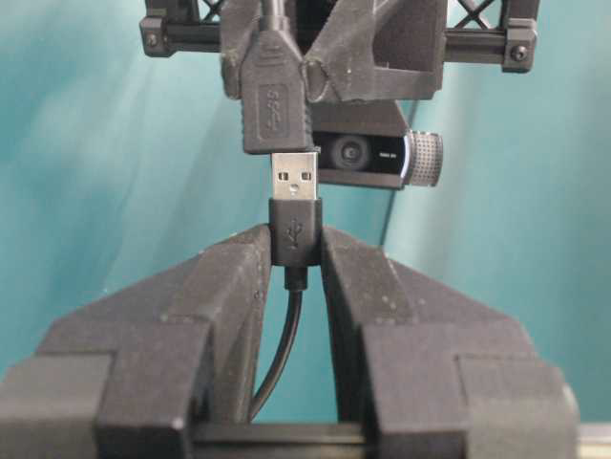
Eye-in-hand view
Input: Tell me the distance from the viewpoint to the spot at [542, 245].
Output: about 65.2 centimeters
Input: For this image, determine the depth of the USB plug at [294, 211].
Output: about 15.9 centimeters
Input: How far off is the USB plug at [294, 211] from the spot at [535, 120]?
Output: about 62.9 centimeters
